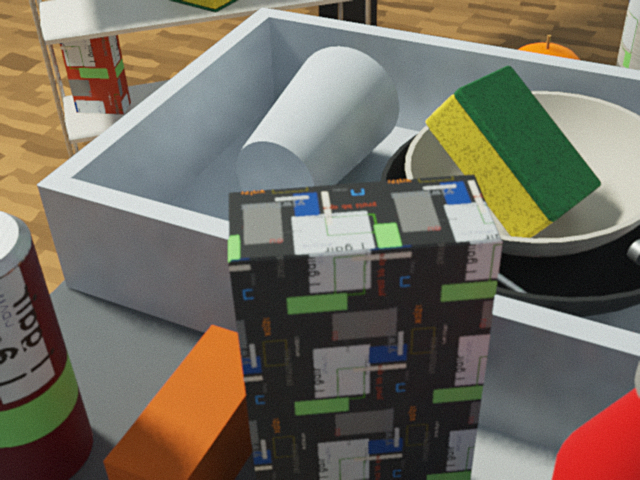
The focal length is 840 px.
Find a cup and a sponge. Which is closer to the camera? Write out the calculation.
Cup: at (321, 123), depth: about 51.8 cm
Sponge: at (513, 152), depth: about 45.7 cm
Comparison: 45.7 < 51.8
Answer: sponge
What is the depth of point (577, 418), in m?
0.386
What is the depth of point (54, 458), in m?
0.382
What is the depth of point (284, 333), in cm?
28.3
